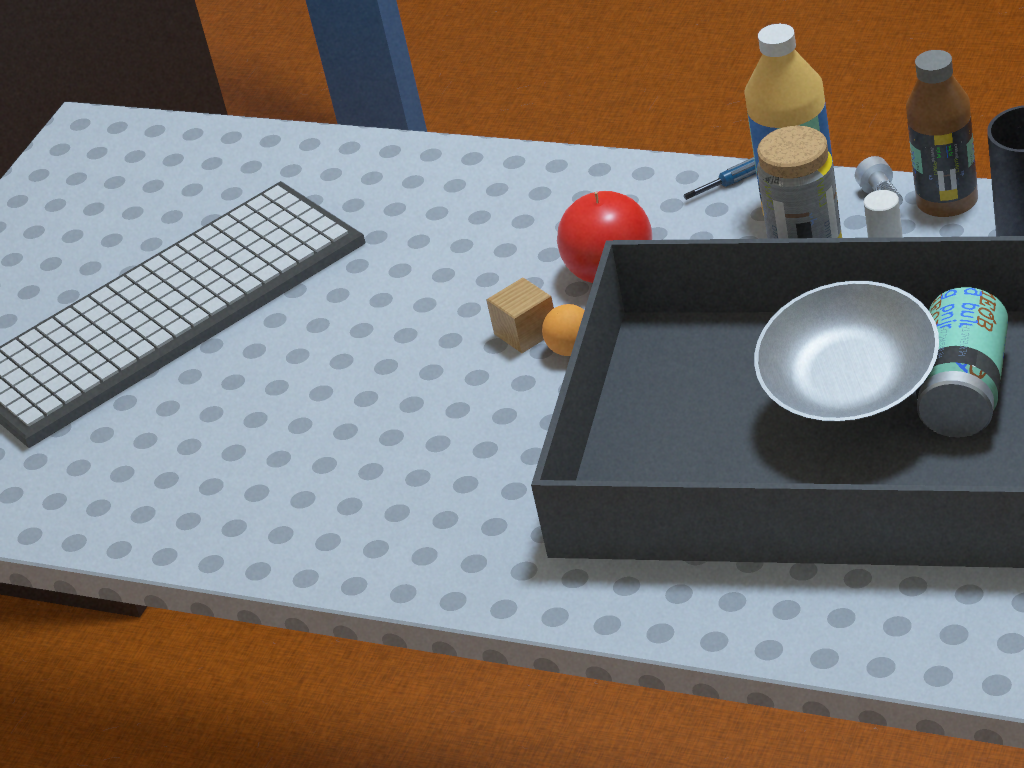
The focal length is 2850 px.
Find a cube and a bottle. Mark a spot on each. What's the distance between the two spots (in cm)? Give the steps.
Cube: pixel (519, 314), depth ≈ 235.4 cm
Bottle: pixel (941, 138), depth ≈ 236.7 cm
Difference in the image plane ≈ 38.0 cm
Depth difference = 236.7 − 235.4 = 1.3 cm
Straight-line distance = √(difference in the image plane² + depth difference²) = √(38.0² + 1.3²) = 38.0 cm
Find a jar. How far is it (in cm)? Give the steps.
Location: (798, 185)
Opposite edges: (789, 126), (804, 237)
Apparent size = √((804 − 789)² + (237 − 126)²) = 112 px
True size ≈ 9.2 cm
Distance = focal length × true size / apparent size = 2850 × 9.2 / 112 = 234.1 cm
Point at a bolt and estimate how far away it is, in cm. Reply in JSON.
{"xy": [875, 176], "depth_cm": 244.3}
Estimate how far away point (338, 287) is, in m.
2.494
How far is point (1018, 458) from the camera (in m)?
2.166
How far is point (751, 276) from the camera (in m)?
2.336
